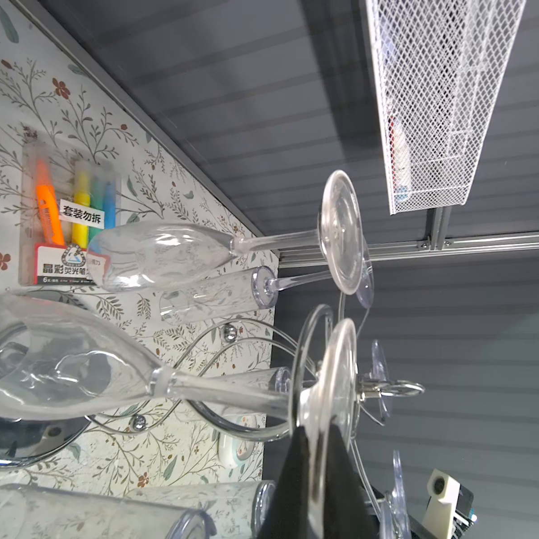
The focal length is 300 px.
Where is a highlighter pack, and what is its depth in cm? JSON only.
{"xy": [69, 187], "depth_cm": 33.5}
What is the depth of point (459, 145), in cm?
35.5
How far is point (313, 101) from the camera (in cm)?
44.9
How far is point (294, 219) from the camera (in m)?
0.775
